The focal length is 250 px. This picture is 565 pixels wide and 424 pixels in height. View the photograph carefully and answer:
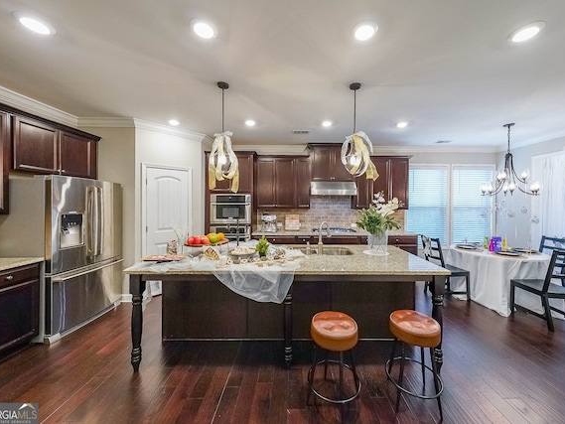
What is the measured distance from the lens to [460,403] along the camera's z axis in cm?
180

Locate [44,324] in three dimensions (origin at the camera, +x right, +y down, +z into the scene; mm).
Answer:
(-2454, 1160, 2732)

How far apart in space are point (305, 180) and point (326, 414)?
12.6 ft

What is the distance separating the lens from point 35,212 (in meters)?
2.76

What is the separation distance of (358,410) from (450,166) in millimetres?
5328

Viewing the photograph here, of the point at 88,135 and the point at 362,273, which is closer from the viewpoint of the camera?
the point at 362,273

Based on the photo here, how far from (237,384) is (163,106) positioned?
10.8 ft

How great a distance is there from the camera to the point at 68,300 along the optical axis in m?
2.90

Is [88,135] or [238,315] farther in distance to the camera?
[88,135]

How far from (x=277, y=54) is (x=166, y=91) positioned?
150 centimetres

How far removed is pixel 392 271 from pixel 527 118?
3.66 meters

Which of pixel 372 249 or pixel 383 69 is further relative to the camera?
pixel 372 249

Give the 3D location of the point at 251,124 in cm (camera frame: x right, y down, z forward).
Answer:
(-48, -139, 407)

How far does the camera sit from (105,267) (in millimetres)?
3476

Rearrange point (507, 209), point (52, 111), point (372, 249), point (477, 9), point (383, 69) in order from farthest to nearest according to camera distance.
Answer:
point (507, 209) > point (52, 111) > point (372, 249) > point (383, 69) > point (477, 9)

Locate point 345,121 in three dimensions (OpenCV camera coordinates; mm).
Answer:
(965, -1378, 3824)

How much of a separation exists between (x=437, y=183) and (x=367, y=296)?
13.3 feet

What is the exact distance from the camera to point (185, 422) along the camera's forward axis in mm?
1714

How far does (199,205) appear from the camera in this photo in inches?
184

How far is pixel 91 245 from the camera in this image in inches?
127

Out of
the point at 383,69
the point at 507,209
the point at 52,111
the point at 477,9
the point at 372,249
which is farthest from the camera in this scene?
the point at 507,209

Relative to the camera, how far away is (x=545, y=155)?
176 inches

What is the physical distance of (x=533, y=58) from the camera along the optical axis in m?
2.10
